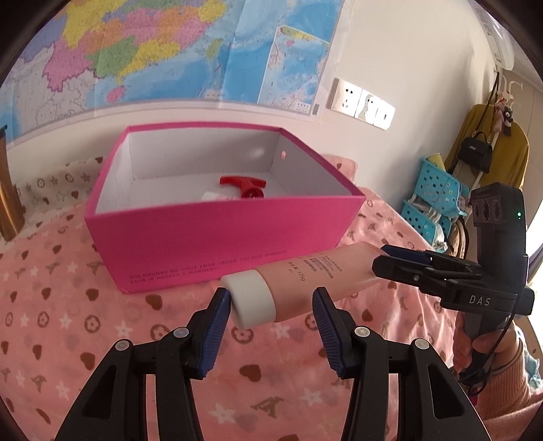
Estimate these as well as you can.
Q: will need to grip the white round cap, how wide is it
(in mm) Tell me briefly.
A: Around 24 millimetres across.
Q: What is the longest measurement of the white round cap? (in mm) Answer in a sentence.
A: That's around 35 millimetres.
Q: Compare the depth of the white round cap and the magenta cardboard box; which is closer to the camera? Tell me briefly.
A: The white round cap, it seems.
